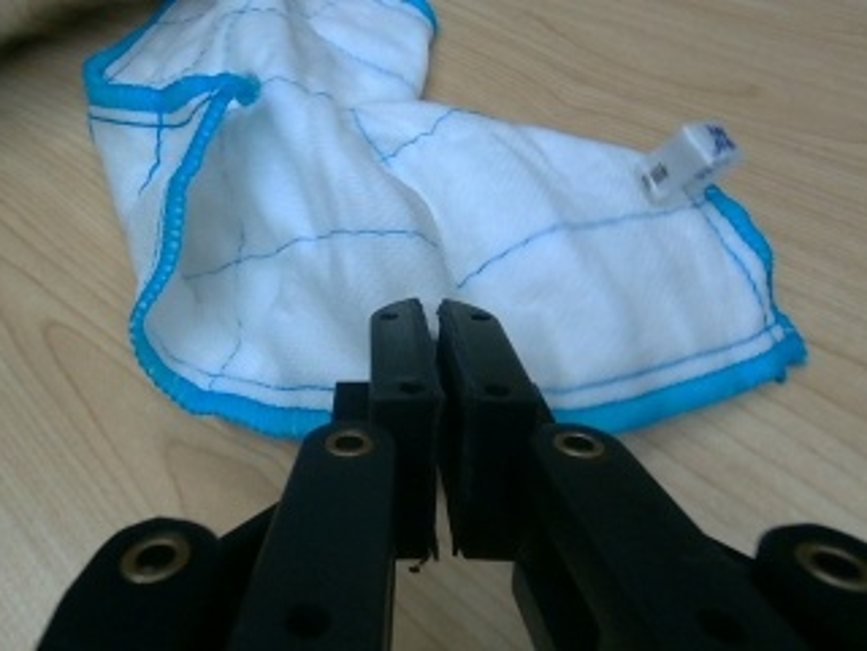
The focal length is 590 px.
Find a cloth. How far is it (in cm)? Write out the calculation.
Location: (326, 196)
Endpoints: (122, 220), (743, 210)
Size in the image = sqrt((743 - 122)**2 + (220 - 210)**2) = 621 px
Physical size ~ 18.7 cm
Depth = focal length * physical size / size in the image = 590 * 18.7 / 621 = 17.8 cm
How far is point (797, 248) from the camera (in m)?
0.168
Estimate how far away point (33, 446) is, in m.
0.149
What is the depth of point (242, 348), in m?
0.151
